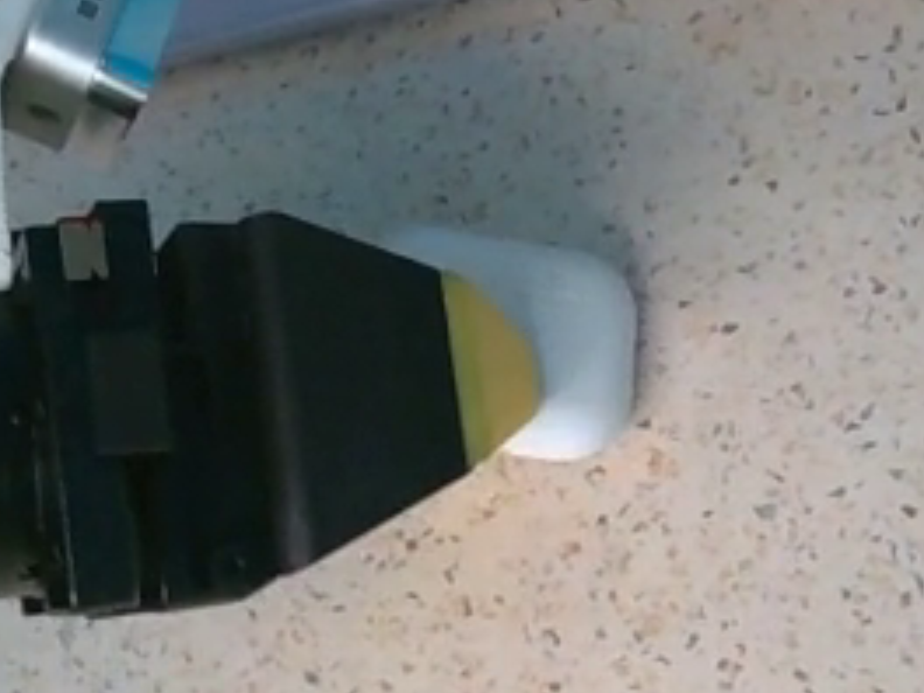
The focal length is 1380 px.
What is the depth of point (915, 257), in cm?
26.6
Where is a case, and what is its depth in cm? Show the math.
Location: (565, 337)
Edge pixels: (489, 237), (610, 442)
Span in the image = √((610 - 489)² + (442 - 237)²) = 238 px
Actual span ≈ 5.3 cm
Distance from the camera = focal length × actual span / span in the image = 1380 × 5.3 / 238 = 30.7 cm
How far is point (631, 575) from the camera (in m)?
0.29
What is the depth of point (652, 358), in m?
0.29
